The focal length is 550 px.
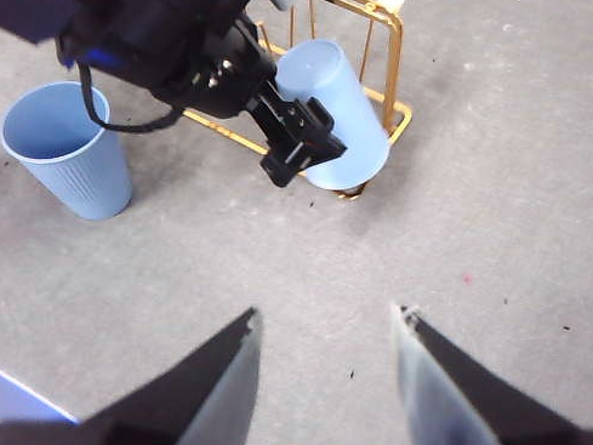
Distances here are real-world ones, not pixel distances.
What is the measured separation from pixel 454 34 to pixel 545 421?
24.49 inches

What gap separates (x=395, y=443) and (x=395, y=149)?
10.98 inches

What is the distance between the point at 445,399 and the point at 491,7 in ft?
2.18

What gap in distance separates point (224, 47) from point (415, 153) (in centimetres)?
27.4

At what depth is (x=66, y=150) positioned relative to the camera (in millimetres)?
509

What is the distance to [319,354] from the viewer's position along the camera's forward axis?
1.467 ft

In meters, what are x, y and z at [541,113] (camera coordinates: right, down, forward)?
(0.261, -0.117, 0.566)

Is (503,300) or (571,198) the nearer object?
(503,300)

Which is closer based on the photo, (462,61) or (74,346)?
(74,346)

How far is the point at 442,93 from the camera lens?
585 mm

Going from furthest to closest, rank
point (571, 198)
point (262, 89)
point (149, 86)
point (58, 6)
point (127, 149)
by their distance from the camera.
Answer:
1. point (127, 149)
2. point (571, 198)
3. point (262, 89)
4. point (149, 86)
5. point (58, 6)

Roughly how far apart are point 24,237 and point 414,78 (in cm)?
42.0

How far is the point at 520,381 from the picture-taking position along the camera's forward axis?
1.408ft

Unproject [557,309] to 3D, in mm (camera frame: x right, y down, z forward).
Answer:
(224, 75, 458)

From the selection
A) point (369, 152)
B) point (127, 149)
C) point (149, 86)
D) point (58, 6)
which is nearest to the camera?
point (58, 6)

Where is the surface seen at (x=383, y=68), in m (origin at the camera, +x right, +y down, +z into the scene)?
(0.098, -0.173, 0.606)

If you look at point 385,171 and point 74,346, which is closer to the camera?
point 74,346

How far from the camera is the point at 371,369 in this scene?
440mm

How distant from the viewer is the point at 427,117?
57.0 centimetres

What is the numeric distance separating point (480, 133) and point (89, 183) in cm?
37.7

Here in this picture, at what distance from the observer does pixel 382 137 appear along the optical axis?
0.46 metres

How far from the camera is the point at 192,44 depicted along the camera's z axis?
1.017ft

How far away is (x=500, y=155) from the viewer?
0.54 meters
